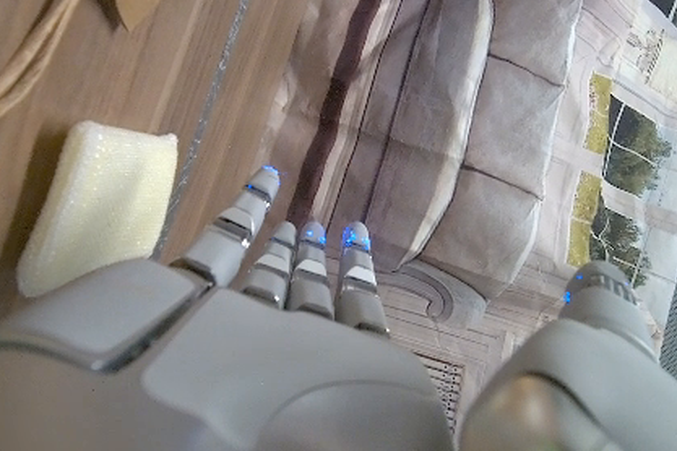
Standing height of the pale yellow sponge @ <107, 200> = 25 mm.
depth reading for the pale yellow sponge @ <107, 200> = 171 mm.
